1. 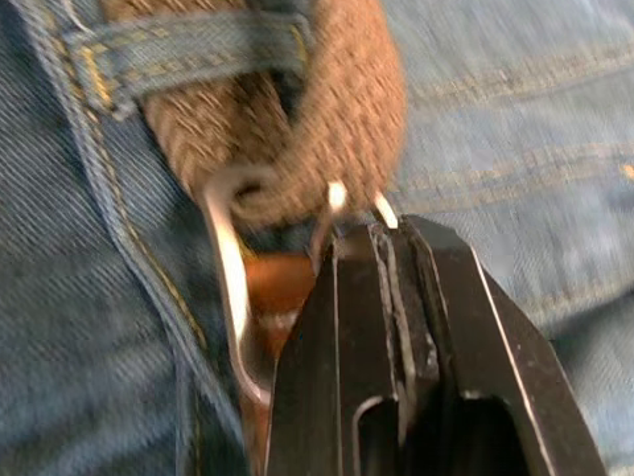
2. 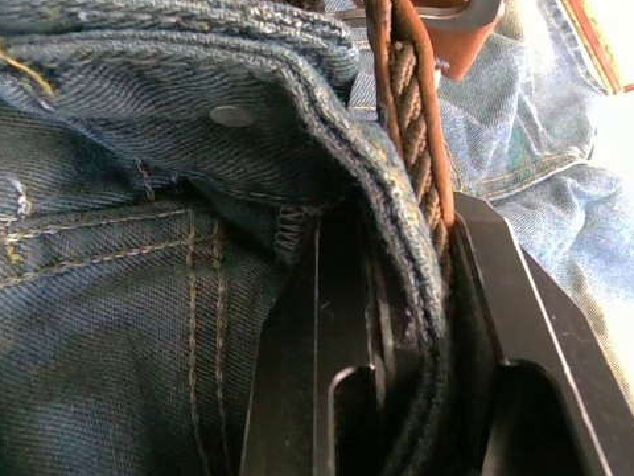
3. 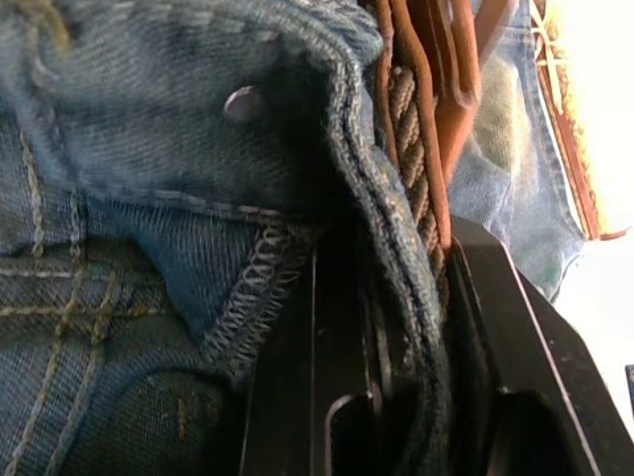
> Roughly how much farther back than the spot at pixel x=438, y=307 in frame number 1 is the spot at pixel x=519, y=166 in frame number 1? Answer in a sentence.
The spot at pixel x=519, y=166 in frame number 1 is farther from the camera than the spot at pixel x=438, y=307 in frame number 1 by 0.078 m.
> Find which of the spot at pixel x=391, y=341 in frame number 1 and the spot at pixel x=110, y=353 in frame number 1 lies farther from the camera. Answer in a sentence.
Seen from the camera, of the spot at pixel x=391, y=341 in frame number 1 and the spot at pixel x=110, y=353 in frame number 1 the further one is the spot at pixel x=110, y=353 in frame number 1.
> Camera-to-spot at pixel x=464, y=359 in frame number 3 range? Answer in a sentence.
The estimated depth of the spot at pixel x=464, y=359 in frame number 3 from the camera is 0.061 m.
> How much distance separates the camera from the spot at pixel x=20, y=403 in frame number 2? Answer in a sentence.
Looking through the camera, the spot at pixel x=20, y=403 in frame number 2 is about 0.081 m away.
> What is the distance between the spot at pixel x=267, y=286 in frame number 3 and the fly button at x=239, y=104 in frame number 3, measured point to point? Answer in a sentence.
A straight line from the spot at pixel x=267, y=286 in frame number 3 to the fly button at x=239, y=104 in frame number 3 would be 0.029 m long.
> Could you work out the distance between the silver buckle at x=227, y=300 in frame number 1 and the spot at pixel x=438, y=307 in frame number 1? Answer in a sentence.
The spot at pixel x=438, y=307 in frame number 1 lies at a distance from the silver buckle at x=227, y=300 in frame number 1 of about 0.038 m.
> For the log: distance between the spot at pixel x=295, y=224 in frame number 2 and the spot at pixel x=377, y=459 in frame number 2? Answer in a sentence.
The straight-line distance between the spot at pixel x=295, y=224 in frame number 2 and the spot at pixel x=377, y=459 in frame number 2 is 0.047 m.
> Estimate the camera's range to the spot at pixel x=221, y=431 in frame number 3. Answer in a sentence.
The spot at pixel x=221, y=431 in frame number 3 has a depth from the camera of 0.083 m.
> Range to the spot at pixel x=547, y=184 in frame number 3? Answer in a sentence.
Relative to the camera, the spot at pixel x=547, y=184 in frame number 3 sits at a depth of 0.408 m.
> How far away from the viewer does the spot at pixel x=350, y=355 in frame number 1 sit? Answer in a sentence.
In camera coordinates, the spot at pixel x=350, y=355 in frame number 1 has a depth of 0.061 m.
